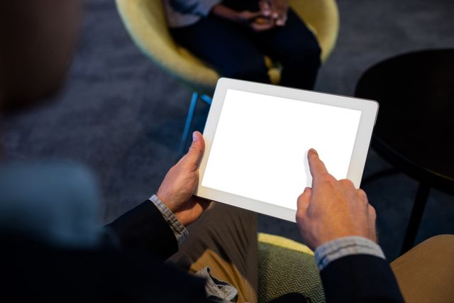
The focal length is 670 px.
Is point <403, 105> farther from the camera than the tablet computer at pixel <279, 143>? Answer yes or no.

Yes

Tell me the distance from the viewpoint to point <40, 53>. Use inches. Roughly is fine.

Somewhere near 24 in.

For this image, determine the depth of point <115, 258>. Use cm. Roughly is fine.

Maybe 64 cm.

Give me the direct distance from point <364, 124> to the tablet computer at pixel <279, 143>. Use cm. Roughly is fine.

I'd say 13 cm.

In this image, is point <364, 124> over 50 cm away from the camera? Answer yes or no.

Yes

